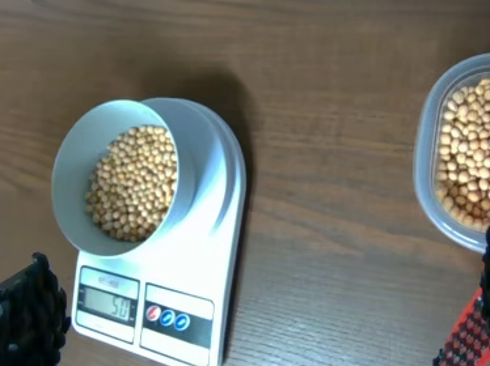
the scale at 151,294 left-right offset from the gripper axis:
Left by 9.0 centimetres
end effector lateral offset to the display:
Left by 13.4 centimetres
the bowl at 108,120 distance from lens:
35.0 centimetres
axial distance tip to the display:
20.6 centimetres
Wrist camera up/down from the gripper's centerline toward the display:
Down
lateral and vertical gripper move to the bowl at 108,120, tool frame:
Left by 12.4 centimetres / down by 6.7 centimetres
